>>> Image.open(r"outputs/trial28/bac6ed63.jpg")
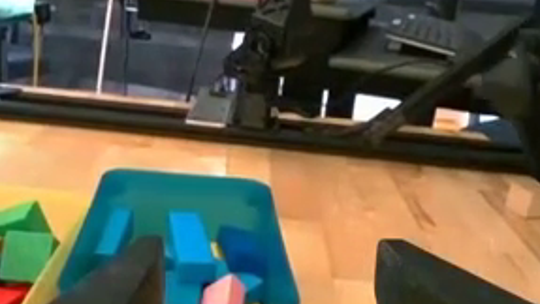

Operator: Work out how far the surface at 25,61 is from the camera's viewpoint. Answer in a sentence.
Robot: In this image, the depth of the surface at 25,61 is roughly 246.8 cm.
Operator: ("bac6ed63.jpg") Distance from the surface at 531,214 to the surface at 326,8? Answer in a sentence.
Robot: The estimated distance from the surface at 531,214 to the surface at 326,8 is 54.0 cm.
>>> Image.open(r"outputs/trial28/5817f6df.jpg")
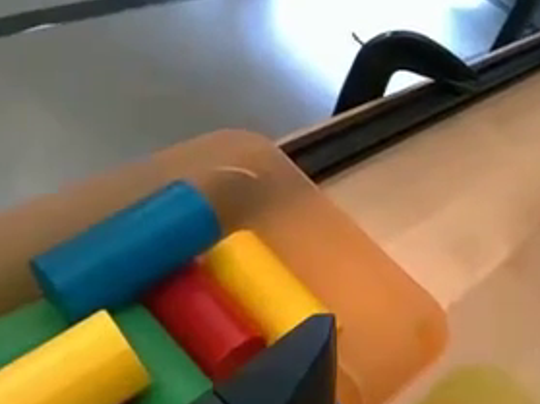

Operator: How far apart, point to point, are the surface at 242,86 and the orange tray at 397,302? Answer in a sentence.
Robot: As the crow flies, the surface at 242,86 to the orange tray at 397,302 is 164.9 cm.
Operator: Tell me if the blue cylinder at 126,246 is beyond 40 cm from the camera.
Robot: No
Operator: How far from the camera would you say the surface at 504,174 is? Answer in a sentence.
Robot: Seen from the camera, the surface at 504,174 lies at a depth of 39.3 cm.
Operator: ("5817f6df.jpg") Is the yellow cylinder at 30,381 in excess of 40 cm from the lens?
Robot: No
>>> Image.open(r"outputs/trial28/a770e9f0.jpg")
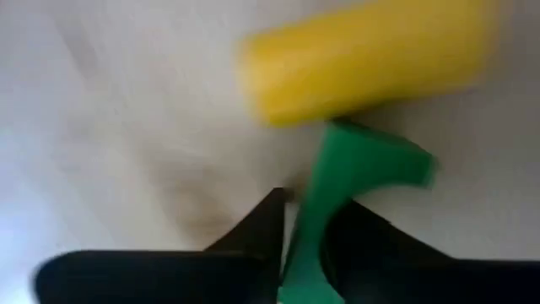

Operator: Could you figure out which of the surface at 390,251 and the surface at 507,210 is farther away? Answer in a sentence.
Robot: Of the surface at 390,251 and the surface at 507,210, the more distant from the viewpoint is the surface at 507,210.
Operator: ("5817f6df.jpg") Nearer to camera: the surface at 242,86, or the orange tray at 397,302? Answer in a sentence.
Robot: Looking at the surface at 242,86 and the orange tray at 397,302, the camera sits closer to the orange tray at 397,302.
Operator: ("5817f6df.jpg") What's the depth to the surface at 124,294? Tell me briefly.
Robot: The depth of the surface at 124,294 is 23.2 cm.
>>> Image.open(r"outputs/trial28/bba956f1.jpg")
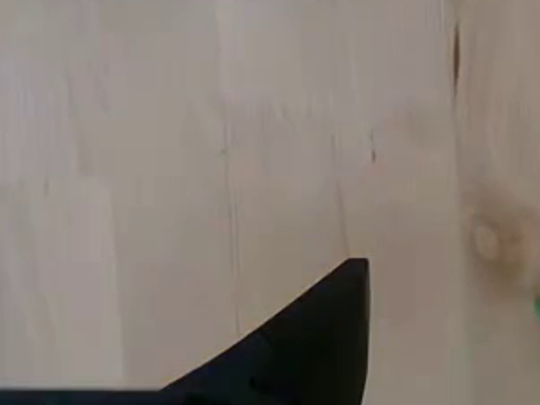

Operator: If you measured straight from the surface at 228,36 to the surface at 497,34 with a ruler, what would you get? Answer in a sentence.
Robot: distance from the surface at 228,36 to the surface at 497,34 is roughly 11.2 cm
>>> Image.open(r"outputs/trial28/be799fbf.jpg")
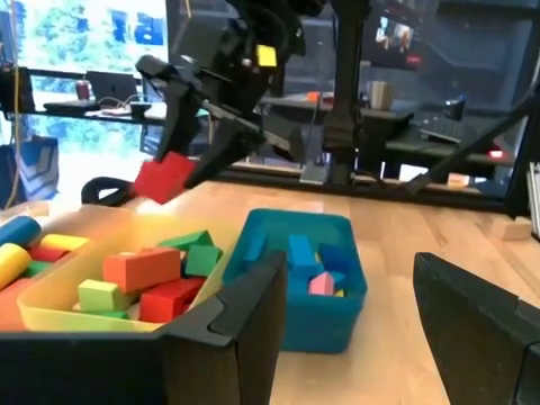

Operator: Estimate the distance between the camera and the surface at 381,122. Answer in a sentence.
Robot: The distance between the lens and the surface at 381,122 is 98.9 cm.
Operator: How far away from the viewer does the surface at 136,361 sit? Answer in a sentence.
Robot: Relative to the camera, the surface at 136,361 sits at a depth of 3.8 cm.
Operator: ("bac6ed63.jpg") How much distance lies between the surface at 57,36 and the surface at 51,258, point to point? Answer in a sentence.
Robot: Taking depth into account, the surface at 57,36 and the surface at 51,258 are 285.2 cm apart.
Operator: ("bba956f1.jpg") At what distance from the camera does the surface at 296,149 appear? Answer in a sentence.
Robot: The estimated depth of the surface at 296,149 from the camera is 24.2 cm.
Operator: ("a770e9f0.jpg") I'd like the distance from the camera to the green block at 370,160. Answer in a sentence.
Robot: The green block at 370,160 has a depth from the camera of 7.9 cm.
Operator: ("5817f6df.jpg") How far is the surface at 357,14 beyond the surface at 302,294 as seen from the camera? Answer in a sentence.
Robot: Taking the surface at 302,294 as the reference, the surface at 357,14 is farther away by 200.1 cm.
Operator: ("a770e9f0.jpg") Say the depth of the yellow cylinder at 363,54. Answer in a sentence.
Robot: The distance between the camera and the yellow cylinder at 363,54 comes out to 6.9 cm.
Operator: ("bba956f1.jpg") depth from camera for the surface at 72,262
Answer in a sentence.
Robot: Looking through the camera, the surface at 72,262 is about 25.6 cm away.
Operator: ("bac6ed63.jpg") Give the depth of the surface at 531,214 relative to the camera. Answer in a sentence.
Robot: The distance from the camera to the surface at 531,214 is 64.9 cm.
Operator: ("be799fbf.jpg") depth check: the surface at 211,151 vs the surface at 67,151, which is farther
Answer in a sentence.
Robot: Measured from the camera, the farther of the surface at 211,151 and the surface at 67,151 is the surface at 67,151.
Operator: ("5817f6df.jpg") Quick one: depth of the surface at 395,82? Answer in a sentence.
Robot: Looking through the camera, the surface at 395,82 is about 41.8 cm away.
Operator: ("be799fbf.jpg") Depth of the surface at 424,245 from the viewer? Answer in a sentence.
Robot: From the lens, the surface at 424,245 is about 54.3 cm away.
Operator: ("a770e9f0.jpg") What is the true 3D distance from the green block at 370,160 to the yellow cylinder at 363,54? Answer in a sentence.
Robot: The distance separating the green block at 370,160 and the yellow cylinder at 363,54 is roughly 2.9 cm.
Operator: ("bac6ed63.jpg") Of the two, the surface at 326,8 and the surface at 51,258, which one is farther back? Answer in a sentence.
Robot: Of the surface at 326,8 and the surface at 51,258, the one with the larger depth is the surface at 326,8.
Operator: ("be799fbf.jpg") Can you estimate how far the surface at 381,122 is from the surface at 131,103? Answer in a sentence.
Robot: The surface at 381,122 lies at a distance from the surface at 131,103 of about 158.9 cm.
